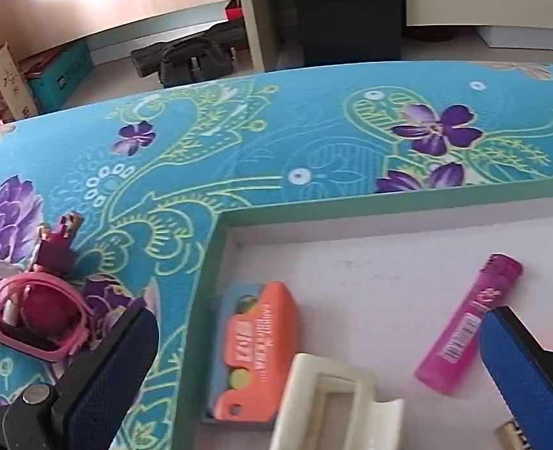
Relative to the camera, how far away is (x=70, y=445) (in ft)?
0.202

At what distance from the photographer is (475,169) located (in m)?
0.236

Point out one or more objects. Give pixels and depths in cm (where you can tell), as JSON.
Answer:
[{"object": "magenta lighter", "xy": [472, 323]}, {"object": "pink band", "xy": [38, 316]}, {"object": "cream hair clip", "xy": [331, 420], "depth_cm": 13.8}, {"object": "white tray", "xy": [215, 271], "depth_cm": 20.7}]

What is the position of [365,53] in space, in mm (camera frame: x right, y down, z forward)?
(277, -543, 1142)

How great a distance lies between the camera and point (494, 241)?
0.652 feet

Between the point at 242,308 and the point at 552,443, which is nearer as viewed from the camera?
the point at 552,443

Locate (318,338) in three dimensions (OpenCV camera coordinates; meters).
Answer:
(0.020, 0.056, 0.188)

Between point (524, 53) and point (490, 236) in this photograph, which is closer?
point (490, 236)

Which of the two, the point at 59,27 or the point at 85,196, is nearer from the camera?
the point at 85,196

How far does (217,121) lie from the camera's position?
1.031 feet

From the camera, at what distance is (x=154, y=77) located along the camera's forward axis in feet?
4.410

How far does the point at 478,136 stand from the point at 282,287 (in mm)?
181

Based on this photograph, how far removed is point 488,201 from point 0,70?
1.526m

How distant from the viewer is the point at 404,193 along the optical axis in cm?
20.0

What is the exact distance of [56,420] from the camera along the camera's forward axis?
64 mm

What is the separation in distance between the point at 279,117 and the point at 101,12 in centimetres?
135.8

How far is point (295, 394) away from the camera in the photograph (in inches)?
5.61

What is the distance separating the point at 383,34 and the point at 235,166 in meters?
1.045
